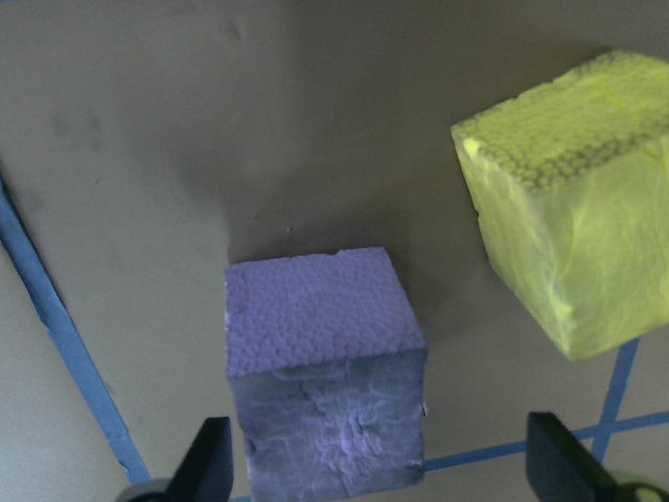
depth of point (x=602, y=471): 11.2cm
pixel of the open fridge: no open fridge in view
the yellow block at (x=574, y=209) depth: 11.6cm
